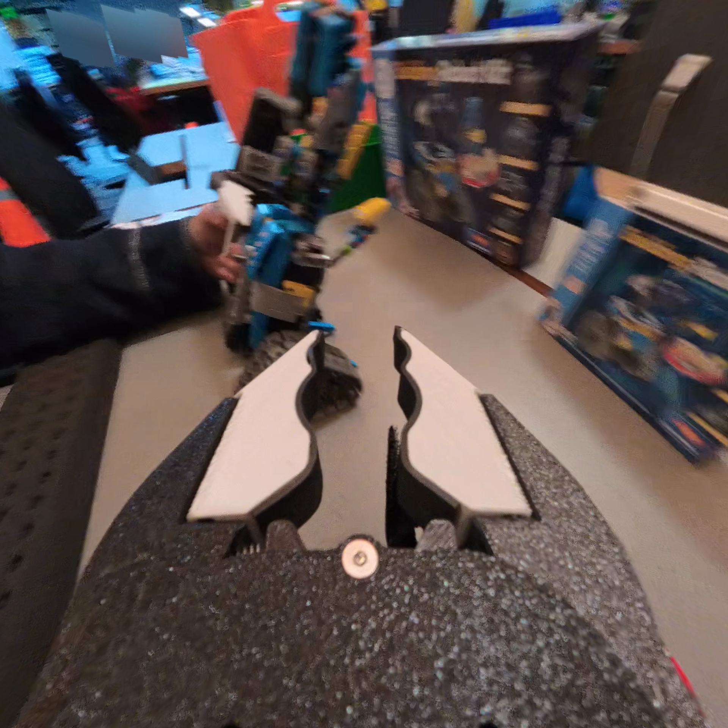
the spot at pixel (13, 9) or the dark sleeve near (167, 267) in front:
The dark sleeve near (167, 267)
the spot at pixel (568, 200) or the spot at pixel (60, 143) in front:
The spot at pixel (568, 200)
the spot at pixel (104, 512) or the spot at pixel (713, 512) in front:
The spot at pixel (713, 512)
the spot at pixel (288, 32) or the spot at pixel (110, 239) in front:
The spot at pixel (110, 239)
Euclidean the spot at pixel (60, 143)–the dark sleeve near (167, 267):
4.64 meters
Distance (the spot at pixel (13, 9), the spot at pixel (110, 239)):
6.78 meters
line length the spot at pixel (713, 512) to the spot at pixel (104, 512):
0.44 meters
